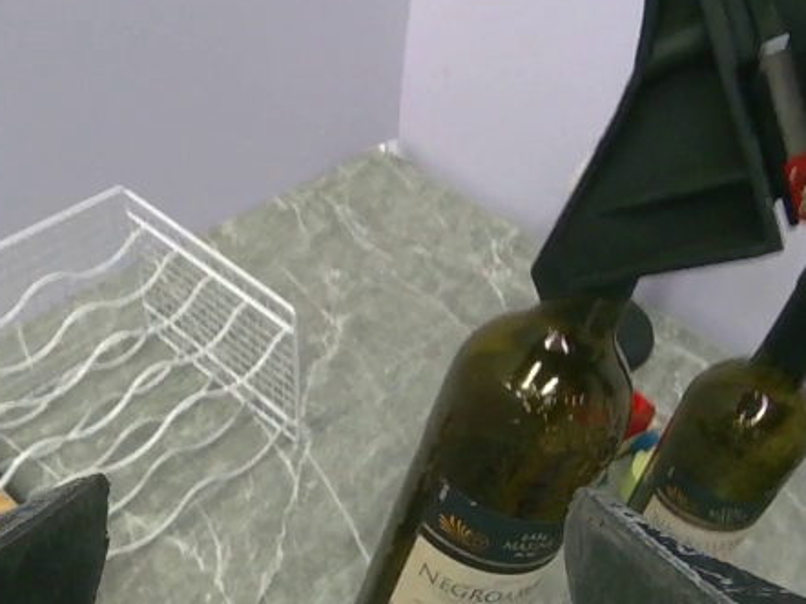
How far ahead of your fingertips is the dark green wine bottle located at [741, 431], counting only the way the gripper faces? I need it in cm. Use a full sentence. Only counting the approach direction, the dark green wine bottle located at [741, 431] is forward of the fingertip plane by 18.3 cm.
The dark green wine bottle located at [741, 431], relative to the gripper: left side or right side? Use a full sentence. The dark green wine bottle located at [741, 431] is positioned to the gripper's right.
